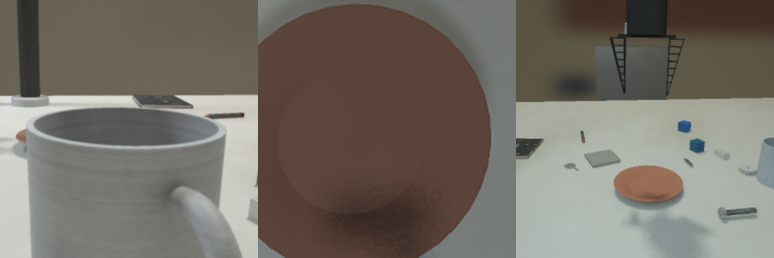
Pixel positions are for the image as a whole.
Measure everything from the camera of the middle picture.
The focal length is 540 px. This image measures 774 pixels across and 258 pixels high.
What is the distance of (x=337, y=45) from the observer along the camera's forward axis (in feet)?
1.042

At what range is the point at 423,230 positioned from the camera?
1.103ft

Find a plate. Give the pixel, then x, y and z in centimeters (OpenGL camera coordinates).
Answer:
(354, 139), at (-2.0, -0.6, -33.2)

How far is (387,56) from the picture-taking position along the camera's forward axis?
0.325 m

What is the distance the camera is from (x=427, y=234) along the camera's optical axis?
1.102 ft

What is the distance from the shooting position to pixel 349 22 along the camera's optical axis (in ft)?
1.027

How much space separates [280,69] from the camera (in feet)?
1.023
